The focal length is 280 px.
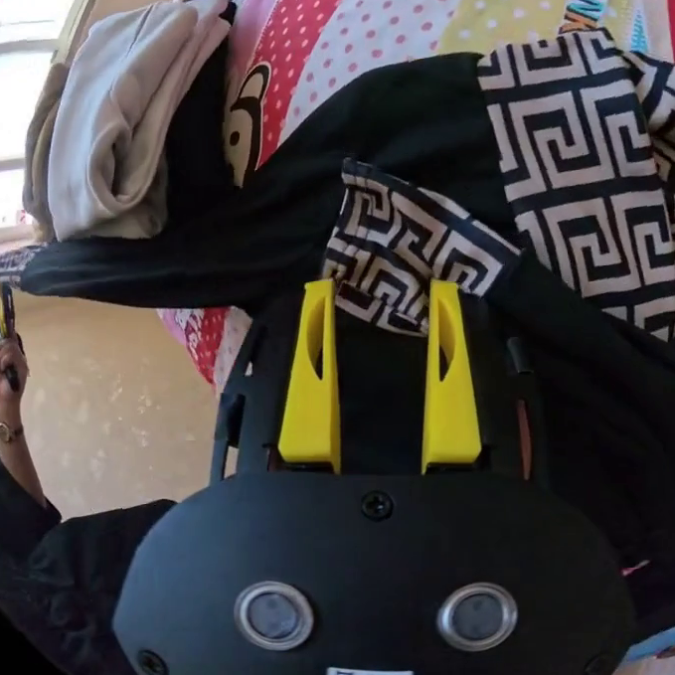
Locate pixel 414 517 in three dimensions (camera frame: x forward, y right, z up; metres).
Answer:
(0.047, 0.013, -0.035)

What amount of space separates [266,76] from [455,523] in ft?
1.03

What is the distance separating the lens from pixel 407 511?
0.157 ft

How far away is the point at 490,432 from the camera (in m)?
0.06

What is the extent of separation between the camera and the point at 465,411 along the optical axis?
6.8cm

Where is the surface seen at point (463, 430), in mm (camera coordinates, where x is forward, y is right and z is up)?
(64, 31, -25)

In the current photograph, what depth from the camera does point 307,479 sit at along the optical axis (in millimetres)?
55

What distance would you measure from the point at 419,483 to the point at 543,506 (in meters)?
0.03

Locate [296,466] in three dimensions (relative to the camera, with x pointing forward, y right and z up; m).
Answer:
(0.067, -0.011, -0.032)

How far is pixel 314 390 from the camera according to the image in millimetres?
78

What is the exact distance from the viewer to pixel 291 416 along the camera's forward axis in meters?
0.07

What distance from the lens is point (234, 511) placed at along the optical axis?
0.05 metres

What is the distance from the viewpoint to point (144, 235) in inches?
9.61

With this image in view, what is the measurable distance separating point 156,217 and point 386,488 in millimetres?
319

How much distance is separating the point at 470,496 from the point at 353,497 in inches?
0.91

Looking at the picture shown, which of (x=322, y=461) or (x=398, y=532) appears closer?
(x=398, y=532)

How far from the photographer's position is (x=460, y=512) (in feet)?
0.15
